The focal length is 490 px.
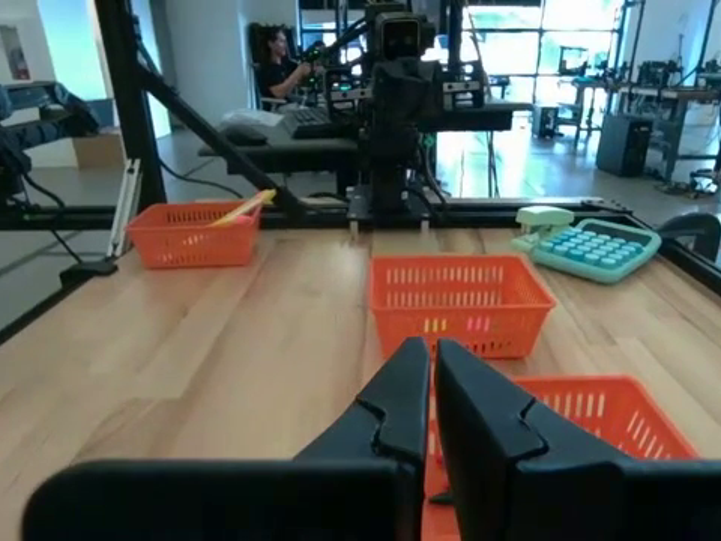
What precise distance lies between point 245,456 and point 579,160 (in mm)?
4931

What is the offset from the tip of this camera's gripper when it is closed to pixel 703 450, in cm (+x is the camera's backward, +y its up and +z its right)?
(-19.9, -9.9, 21.0)

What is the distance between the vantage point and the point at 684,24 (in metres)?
3.739

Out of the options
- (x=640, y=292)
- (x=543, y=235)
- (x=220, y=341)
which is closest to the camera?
(x=220, y=341)

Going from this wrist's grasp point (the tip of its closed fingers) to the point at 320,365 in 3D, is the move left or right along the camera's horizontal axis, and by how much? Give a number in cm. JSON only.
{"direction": "left", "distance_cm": 5.0}

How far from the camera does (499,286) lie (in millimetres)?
483

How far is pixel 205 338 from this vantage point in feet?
1.508

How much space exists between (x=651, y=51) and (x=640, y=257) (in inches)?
166.80

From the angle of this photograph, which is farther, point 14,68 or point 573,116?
point 573,116

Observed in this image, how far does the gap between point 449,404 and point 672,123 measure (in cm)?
464.5

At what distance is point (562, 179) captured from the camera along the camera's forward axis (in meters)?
3.800

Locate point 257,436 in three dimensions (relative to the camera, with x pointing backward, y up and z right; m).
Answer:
(-0.337, -0.113, -0.070)

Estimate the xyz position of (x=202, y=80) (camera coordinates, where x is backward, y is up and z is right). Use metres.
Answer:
(-4.431, 1.682, -1.397)

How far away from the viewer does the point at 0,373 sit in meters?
0.417

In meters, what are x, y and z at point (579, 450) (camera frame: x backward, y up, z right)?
(-0.059, -0.023, 0.027)

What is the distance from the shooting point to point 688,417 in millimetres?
337

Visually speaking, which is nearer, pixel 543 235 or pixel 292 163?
pixel 543 235

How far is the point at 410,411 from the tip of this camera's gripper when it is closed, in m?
0.038

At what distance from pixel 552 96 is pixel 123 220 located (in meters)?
4.185

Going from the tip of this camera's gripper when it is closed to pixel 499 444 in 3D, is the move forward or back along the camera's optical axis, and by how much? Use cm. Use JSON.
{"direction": "back", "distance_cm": 4.2}

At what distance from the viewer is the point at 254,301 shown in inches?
20.78

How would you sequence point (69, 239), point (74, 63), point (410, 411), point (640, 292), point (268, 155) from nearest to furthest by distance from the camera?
point (410, 411) < point (640, 292) < point (69, 239) < point (268, 155) < point (74, 63)

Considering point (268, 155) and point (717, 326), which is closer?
point (717, 326)

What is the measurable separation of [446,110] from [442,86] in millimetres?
59

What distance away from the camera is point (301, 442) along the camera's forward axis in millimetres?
329

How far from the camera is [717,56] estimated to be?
12.167ft

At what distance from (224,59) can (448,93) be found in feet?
14.104
